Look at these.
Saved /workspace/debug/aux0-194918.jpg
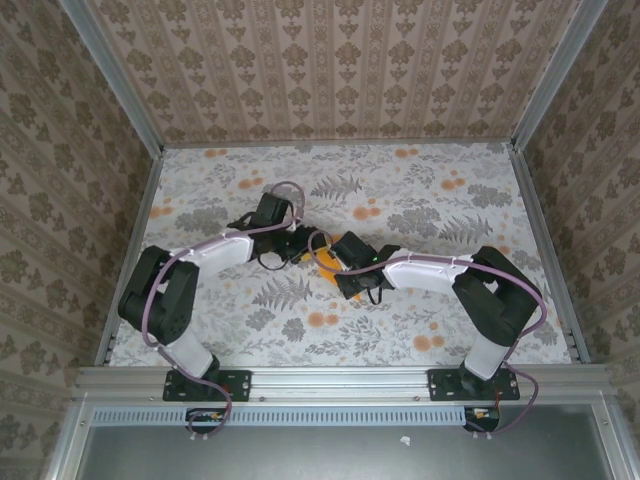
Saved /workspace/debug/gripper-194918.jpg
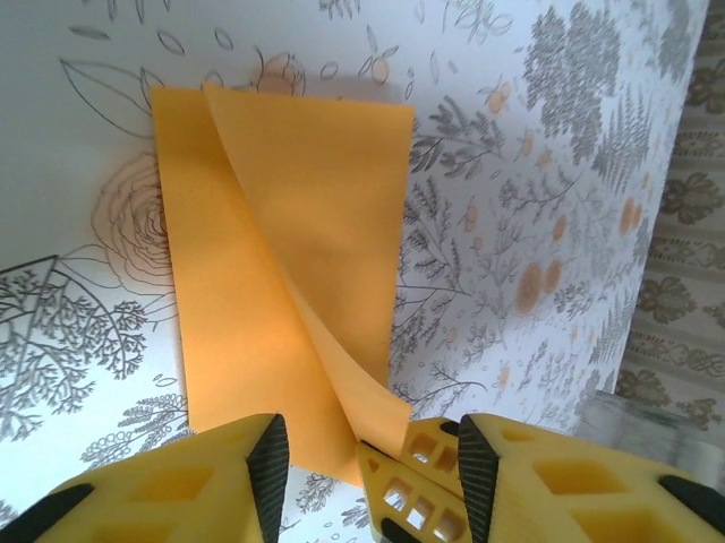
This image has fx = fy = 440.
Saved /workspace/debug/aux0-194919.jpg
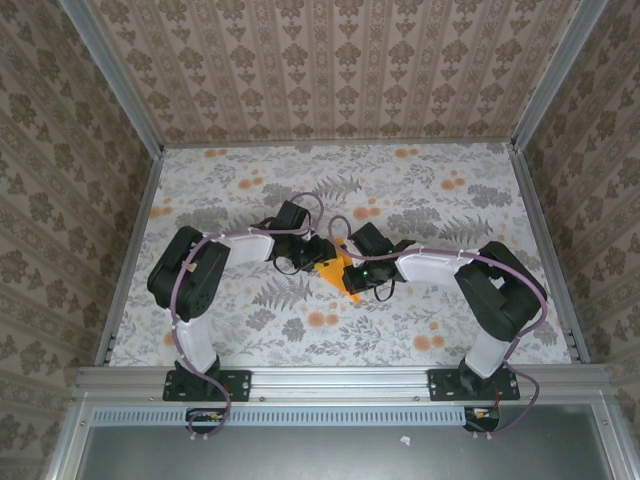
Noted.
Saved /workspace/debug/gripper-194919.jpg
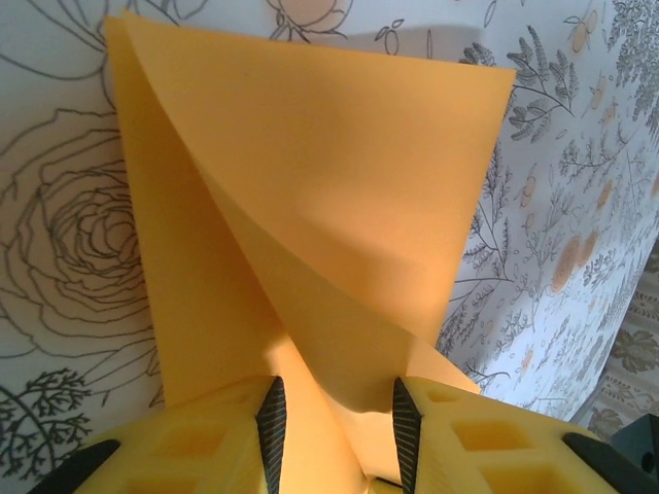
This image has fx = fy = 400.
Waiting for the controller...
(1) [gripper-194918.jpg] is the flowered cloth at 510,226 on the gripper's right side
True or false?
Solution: true
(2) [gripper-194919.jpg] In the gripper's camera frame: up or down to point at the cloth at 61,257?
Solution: Move the hand up.
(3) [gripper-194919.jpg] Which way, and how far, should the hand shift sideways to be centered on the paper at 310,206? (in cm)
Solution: Maybe 0.7 centimetres left.
